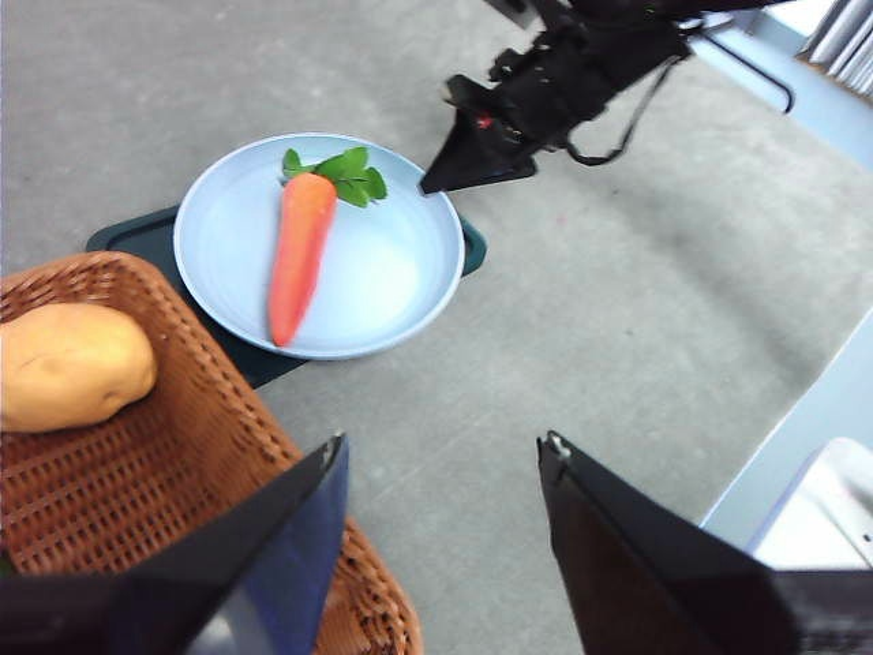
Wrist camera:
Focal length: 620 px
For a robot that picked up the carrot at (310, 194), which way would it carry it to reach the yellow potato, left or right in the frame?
left
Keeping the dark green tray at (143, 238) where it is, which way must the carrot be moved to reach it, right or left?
left
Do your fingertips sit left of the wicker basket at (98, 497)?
No.
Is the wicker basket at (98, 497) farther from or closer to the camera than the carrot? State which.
closer
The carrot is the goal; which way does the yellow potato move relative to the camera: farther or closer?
farther
